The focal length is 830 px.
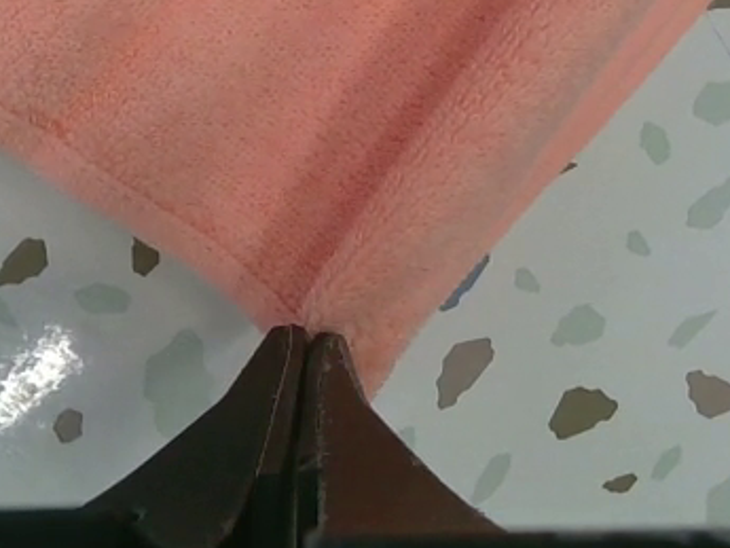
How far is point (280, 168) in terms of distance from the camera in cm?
16.5

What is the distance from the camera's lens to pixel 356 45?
162mm

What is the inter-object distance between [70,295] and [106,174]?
0.035 meters

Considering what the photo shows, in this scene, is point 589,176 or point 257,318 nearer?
point 257,318

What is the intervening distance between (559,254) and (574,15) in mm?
76

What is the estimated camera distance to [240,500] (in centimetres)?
7.7

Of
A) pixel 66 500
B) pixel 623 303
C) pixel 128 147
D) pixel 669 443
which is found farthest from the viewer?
pixel 669 443

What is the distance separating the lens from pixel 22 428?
0.606 feet

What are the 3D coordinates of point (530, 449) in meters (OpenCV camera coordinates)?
(0.044, 0.046, 0.225)

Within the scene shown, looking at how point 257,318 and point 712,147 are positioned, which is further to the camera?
point 712,147

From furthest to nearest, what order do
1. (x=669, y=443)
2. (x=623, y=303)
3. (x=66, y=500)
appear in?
1. (x=669, y=443)
2. (x=623, y=303)
3. (x=66, y=500)

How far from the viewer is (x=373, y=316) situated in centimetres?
15.5

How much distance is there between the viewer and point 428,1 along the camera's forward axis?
0.163 metres

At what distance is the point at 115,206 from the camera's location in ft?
0.517

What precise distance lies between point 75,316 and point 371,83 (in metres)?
0.081

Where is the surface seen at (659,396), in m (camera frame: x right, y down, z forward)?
(0.081, 0.033, 0.230)

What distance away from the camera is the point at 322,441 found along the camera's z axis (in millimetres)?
94

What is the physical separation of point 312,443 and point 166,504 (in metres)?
0.023

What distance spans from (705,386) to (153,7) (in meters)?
0.178

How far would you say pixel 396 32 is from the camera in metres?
0.163

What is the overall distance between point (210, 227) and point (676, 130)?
4.65 inches

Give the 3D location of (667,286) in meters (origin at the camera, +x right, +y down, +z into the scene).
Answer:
(0.079, 0.003, 0.218)

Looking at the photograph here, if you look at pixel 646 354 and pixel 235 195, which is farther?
pixel 646 354
